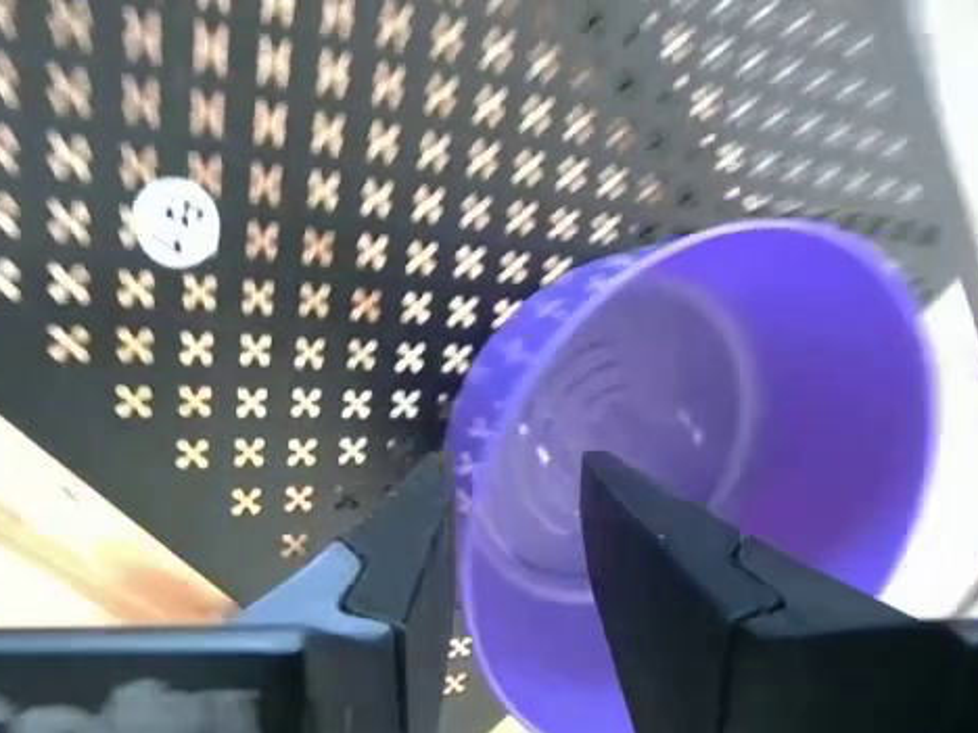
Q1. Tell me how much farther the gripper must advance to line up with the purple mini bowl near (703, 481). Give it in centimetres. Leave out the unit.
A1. 7.7

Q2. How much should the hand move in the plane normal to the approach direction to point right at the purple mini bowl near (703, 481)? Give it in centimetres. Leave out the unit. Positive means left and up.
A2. (-5.7, -4.2)

